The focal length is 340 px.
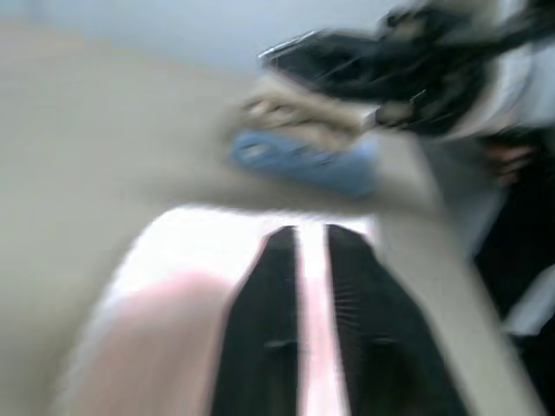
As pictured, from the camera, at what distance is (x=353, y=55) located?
16.2 centimetres

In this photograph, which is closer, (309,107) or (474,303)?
(474,303)

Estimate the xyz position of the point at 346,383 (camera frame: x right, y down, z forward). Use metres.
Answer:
(0.013, 0.034, 0.065)

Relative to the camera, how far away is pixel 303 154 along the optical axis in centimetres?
35.8

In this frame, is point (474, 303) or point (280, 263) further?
point (474, 303)

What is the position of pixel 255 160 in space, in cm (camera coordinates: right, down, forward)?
(-2.3, -5.1, 35.8)

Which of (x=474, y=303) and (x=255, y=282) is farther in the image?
(x=474, y=303)

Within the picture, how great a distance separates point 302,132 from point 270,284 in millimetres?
304

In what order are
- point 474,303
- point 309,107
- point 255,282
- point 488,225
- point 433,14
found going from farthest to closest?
point 488,225 → point 309,107 → point 474,303 → point 433,14 → point 255,282

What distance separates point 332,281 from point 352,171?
0.995 feet

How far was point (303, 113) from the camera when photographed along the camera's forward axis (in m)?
0.352

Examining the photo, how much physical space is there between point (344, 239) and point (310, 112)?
28.8cm

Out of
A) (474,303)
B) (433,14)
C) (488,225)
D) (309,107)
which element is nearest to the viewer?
(433,14)

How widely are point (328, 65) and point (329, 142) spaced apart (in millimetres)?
197

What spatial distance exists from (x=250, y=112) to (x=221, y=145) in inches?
2.02

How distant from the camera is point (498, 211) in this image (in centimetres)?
88.5

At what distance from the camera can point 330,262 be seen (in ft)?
0.253

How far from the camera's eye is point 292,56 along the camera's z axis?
161mm

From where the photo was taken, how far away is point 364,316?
6.3 centimetres

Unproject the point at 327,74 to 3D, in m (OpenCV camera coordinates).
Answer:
(0.024, -0.065, 0.165)

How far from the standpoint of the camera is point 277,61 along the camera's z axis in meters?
0.161

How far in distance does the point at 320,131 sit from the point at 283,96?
2.05 inches

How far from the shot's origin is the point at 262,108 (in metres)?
0.349
